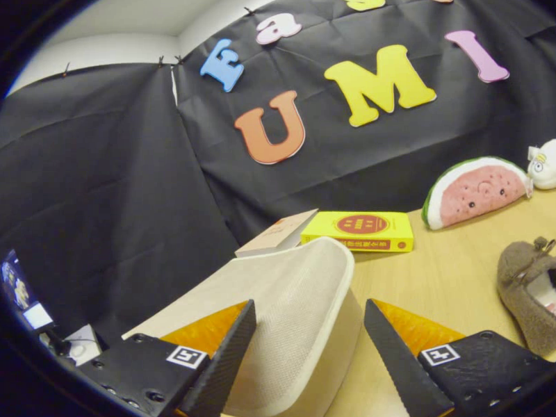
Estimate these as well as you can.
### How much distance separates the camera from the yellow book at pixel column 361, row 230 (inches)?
~19.6 inches

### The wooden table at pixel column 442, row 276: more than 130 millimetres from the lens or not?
Yes

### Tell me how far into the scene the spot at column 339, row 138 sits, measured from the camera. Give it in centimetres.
~79.0 centimetres

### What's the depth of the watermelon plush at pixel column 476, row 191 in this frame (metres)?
~0.359 metres

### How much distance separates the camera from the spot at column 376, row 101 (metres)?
~0.674 metres

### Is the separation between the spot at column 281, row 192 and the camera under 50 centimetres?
No

